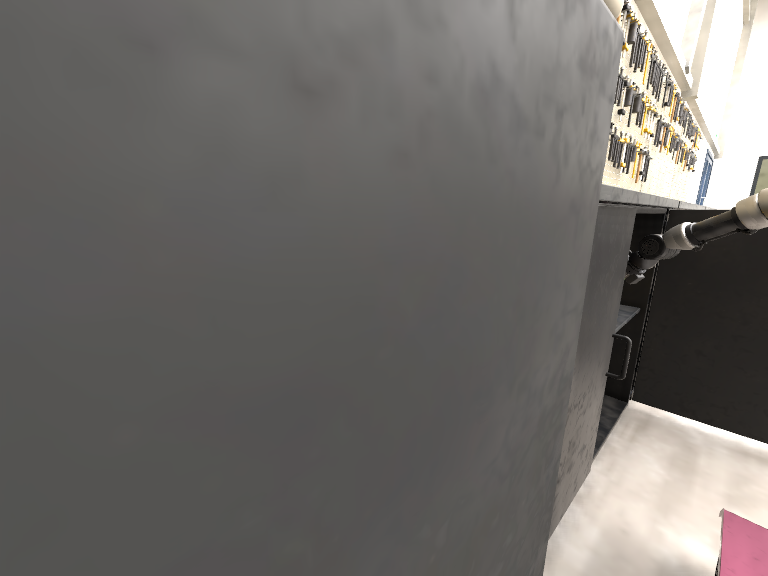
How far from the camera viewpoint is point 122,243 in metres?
0.077

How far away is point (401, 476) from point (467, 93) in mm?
196

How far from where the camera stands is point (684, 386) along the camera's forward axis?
1293 millimetres

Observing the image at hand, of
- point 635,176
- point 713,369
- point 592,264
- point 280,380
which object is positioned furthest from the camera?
point 635,176

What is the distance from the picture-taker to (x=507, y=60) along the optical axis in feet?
0.559

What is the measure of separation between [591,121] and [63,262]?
339mm

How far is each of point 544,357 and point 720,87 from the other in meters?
9.168

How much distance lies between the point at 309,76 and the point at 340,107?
0.013m

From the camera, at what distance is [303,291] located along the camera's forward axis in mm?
112

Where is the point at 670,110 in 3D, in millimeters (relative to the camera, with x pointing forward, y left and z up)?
(3090, -2762, 1711)

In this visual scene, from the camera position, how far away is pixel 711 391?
1239mm

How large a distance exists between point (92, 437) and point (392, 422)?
11.3 centimetres

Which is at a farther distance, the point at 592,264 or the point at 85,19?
the point at 592,264

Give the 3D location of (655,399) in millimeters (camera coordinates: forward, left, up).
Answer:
(1366, -1157, -475)

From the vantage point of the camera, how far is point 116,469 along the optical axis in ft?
0.274

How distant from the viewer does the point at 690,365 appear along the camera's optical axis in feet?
4.166

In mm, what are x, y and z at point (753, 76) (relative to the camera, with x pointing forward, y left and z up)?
(7207, -8306, 4754)

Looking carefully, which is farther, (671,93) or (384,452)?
(671,93)

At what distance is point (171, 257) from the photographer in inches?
3.30

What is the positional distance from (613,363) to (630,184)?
2.009 metres

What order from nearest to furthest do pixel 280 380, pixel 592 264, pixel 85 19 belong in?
pixel 85 19, pixel 280 380, pixel 592 264

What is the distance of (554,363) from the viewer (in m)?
0.308

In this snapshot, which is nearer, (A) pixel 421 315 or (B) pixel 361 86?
(B) pixel 361 86
